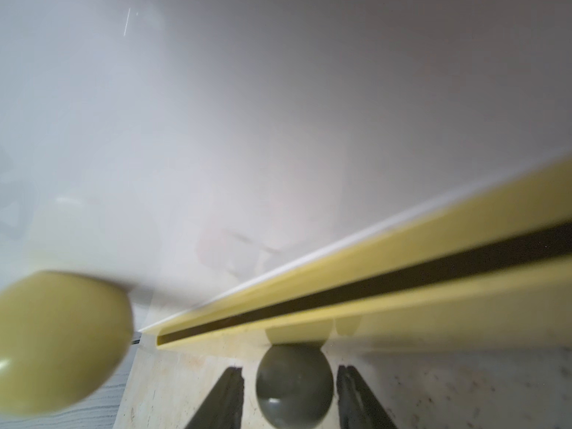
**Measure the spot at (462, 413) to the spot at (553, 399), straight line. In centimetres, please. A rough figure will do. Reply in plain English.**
They're about 2 centimeters apart.

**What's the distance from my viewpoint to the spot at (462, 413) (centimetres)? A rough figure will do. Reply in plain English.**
7 centimeters, roughly.

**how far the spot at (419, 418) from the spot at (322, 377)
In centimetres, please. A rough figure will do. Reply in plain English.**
approx 3 centimeters

